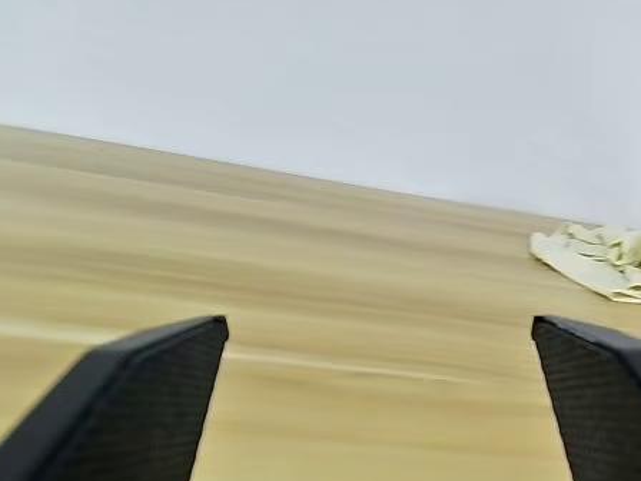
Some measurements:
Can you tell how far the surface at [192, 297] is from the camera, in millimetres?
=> Depth: 280 millimetres.
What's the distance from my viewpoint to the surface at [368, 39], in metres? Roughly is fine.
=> It's roughly 0.55 metres from the lens.
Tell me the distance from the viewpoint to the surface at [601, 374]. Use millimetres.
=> Its depth is about 68 millimetres.
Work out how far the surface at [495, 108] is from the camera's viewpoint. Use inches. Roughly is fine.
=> Approximately 23 inches.
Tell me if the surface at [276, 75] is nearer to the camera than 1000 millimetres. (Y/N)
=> Y
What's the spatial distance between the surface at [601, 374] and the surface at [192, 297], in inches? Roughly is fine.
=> Close to 10 inches.
